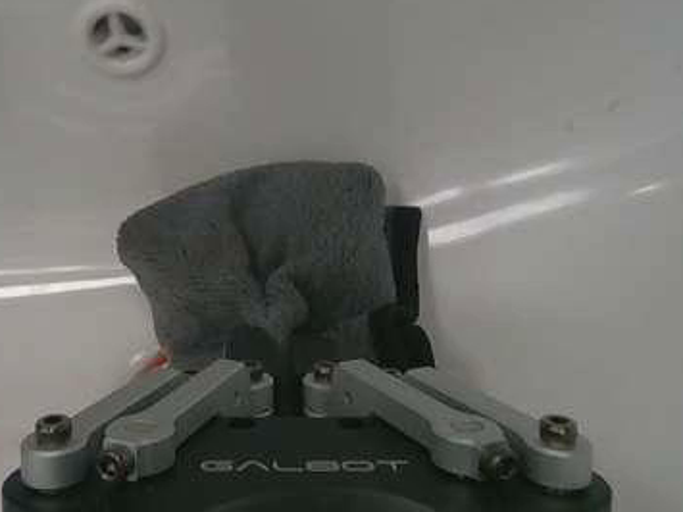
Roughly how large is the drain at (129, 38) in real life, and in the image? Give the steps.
Real size ≈ 2.6 cm
Edges: (83, 38), (162, 38)
Size in the image = 162 − 83 = 79 px
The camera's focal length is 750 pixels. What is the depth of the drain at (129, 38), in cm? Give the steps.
Depth = focal length × real size ÷ size in the image = 750 × 2.6 ÷ 79 = 24.7 cm
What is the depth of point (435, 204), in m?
0.252
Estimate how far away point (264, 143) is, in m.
0.253
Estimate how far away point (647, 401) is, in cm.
21.7
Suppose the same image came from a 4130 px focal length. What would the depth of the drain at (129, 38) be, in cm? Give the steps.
Depth = focal length × real size ÷ size in the image = 4130 × 2.6 ÷ 79 = 135.9 cm
